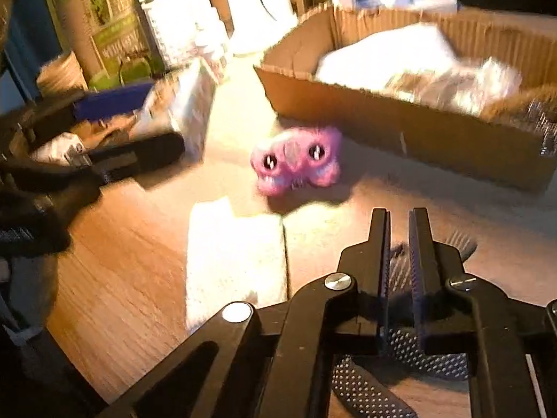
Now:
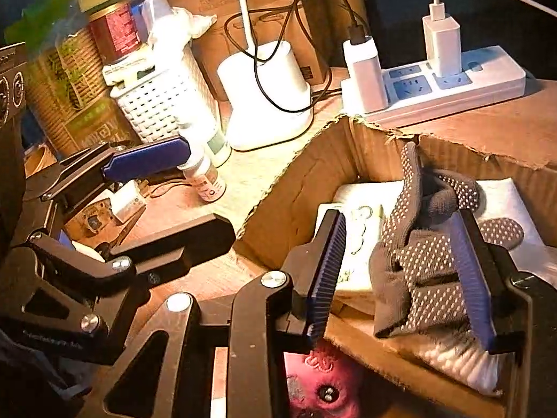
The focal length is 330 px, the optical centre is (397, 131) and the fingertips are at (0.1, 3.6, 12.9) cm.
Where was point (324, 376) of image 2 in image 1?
[315, 138]
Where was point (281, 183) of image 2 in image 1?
[288, 36]
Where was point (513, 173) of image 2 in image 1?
[438, 23]
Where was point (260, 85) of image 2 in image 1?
[263, 4]
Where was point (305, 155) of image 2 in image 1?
[302, 26]
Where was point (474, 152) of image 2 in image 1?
[413, 13]
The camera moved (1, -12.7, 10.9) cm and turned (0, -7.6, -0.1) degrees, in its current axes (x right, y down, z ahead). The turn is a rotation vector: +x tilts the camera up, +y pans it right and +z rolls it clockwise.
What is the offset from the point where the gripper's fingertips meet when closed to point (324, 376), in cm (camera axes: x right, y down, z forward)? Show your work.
In image 1: (315, 138)
Lens distortion: too large to triangulate
Estimated depth ≈ 13.9 cm
Right of the camera ≈ -3.9 cm
Down from the camera ≈ 13.3 cm
Offset = (right, down, depth) − fingertips = (-3.9, 13.3, 13.9) − (0.1, 3.6, 12.9) = (-4.0, 9.7, 1.0) cm
Between the fingers? no
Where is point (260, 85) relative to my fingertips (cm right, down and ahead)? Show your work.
In image 1: (263, 4)
Lens distortion: too large to triangulate
Estimated depth ≈ 31.2 cm
Right of the camera ≈ -13.9 cm
Down from the camera ≈ -4.6 cm
Offset = (right, down, depth) − fingertips = (-13.9, -4.6, 31.2) − (0.1, 3.6, 12.9) = (-14.0, -8.2, 18.3) cm
Between the fingers? no
